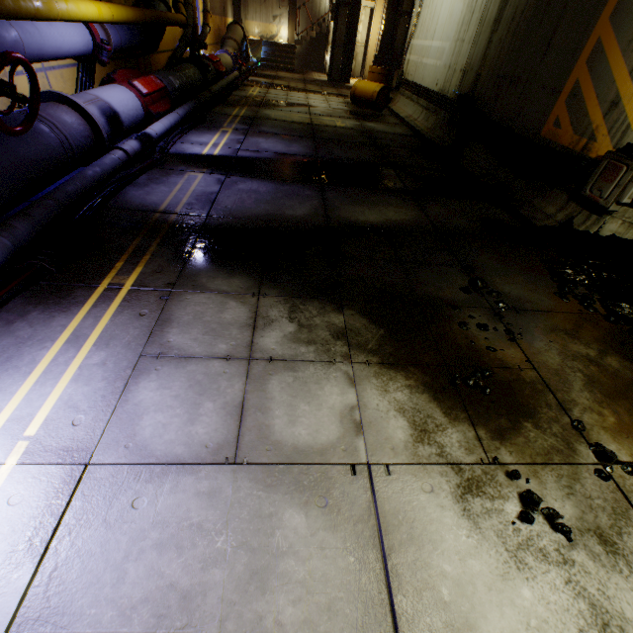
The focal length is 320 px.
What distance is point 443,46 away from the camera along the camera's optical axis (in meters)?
9.02

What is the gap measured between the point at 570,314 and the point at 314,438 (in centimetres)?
296

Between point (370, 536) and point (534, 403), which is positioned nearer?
point (370, 536)

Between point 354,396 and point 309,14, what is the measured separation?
979 inches

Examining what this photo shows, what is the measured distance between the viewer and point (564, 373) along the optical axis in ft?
8.34

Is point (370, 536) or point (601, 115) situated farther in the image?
point (601, 115)

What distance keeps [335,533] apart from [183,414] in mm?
1080

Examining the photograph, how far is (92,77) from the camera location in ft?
20.2

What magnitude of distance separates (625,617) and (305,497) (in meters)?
1.53

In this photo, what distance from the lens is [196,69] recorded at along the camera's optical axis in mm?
9055

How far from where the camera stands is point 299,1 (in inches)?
776

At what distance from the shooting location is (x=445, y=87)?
877 centimetres

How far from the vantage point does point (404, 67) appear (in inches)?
480

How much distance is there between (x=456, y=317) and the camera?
9.59 ft

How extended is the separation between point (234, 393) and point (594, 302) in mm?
3763

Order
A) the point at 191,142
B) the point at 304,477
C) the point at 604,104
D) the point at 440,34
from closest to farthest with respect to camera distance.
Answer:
the point at 304,477, the point at 604,104, the point at 191,142, the point at 440,34

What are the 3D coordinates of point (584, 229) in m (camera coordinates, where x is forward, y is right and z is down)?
(4.41, 3.72, -1.20)

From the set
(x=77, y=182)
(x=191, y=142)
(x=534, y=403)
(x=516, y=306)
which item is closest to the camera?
(x=534, y=403)

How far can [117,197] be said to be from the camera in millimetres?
3998

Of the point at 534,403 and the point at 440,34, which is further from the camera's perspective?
the point at 440,34

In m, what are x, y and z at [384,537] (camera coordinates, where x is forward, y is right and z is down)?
(1.56, 0.33, 1.09)

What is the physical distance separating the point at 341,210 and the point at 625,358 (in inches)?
136

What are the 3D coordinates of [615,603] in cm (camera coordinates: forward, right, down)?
(146, 138, 133)
